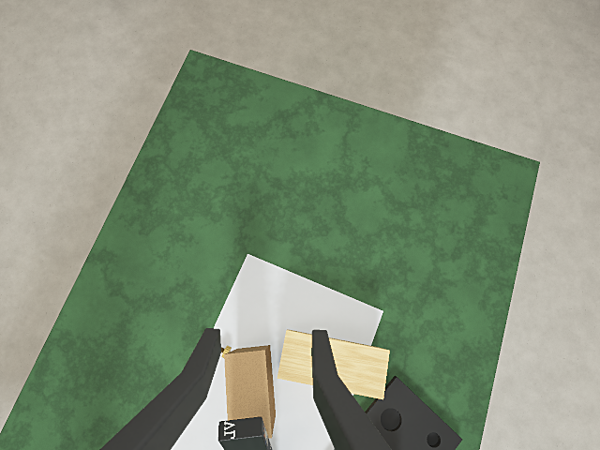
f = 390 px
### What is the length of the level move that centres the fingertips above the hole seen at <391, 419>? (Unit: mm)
206

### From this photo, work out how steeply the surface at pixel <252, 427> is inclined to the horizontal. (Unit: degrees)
29

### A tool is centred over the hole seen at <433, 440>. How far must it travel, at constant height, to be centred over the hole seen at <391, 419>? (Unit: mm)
68

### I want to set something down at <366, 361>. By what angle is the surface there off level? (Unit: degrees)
0

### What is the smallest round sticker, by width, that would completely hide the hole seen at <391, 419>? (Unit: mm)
32

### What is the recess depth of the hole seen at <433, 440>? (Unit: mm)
11

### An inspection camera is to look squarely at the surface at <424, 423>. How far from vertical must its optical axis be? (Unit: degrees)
0

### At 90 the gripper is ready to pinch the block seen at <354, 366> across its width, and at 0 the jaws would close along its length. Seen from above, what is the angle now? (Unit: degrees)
10

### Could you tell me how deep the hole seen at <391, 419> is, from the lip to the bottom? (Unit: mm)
9

